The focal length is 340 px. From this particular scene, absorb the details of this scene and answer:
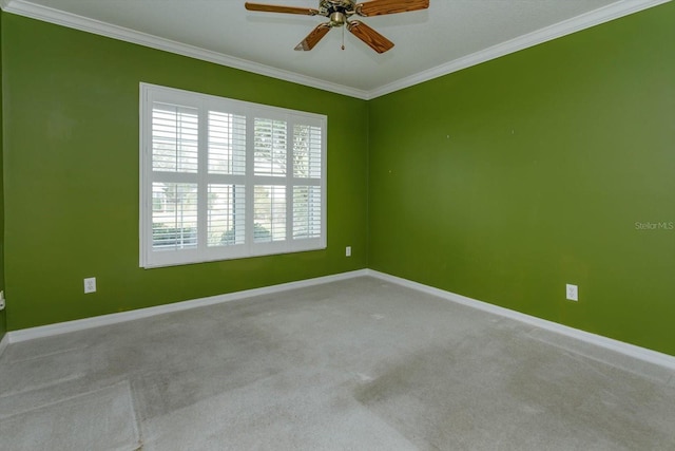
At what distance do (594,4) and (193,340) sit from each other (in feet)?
13.0

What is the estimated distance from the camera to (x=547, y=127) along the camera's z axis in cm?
294

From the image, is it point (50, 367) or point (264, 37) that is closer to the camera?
point (50, 367)

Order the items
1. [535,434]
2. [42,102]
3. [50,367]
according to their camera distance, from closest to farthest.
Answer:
[535,434]
[50,367]
[42,102]

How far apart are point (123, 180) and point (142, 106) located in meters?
0.70

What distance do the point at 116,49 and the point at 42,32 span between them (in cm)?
49

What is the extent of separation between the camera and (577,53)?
2744 millimetres

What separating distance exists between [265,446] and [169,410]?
622mm

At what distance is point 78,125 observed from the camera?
112 inches

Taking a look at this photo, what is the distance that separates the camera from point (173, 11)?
2654mm

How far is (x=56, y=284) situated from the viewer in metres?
2.81

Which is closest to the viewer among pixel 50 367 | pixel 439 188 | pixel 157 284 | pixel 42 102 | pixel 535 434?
pixel 535 434

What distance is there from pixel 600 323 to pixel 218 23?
393 cm

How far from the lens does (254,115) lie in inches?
148

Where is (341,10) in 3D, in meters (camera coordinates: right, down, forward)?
(0.02, -1.16, 1.83)

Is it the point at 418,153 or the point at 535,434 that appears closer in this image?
the point at 535,434

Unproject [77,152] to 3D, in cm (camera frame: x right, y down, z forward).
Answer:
(-219, -61, 286)

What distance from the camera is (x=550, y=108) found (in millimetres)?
2920

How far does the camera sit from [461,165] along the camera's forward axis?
3.65m

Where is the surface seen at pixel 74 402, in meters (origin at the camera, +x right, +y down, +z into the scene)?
(-1.46, 0.98, 1.88)

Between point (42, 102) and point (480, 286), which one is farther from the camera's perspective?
point (480, 286)

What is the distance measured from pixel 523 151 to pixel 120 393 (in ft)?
11.8

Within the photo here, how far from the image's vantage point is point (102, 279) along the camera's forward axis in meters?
3.01
